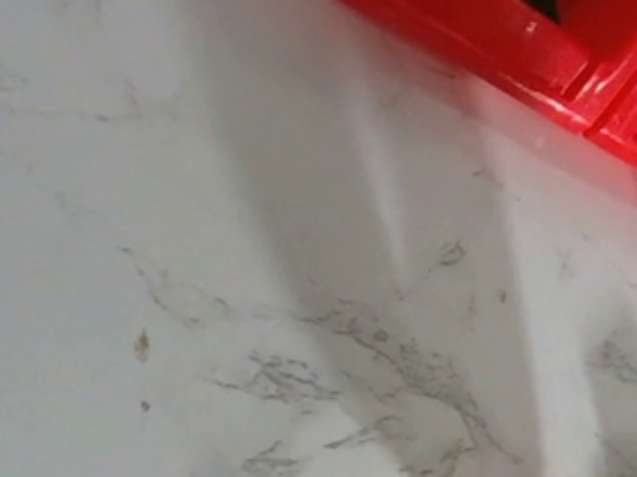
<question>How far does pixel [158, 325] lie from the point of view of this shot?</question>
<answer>22.8 centimeters</answer>
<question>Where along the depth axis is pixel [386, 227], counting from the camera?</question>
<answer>27.4 centimeters</answer>
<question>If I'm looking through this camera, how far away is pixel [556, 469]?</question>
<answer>28.4 centimeters</answer>
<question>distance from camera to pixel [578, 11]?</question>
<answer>30.6 centimeters</answer>
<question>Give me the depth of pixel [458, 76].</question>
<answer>30.8 centimeters</answer>
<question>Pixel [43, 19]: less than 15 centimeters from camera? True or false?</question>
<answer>false</answer>
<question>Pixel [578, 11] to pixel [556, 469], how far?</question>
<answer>17.6 centimeters</answer>
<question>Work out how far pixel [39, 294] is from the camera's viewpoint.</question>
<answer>21.5 centimeters</answer>
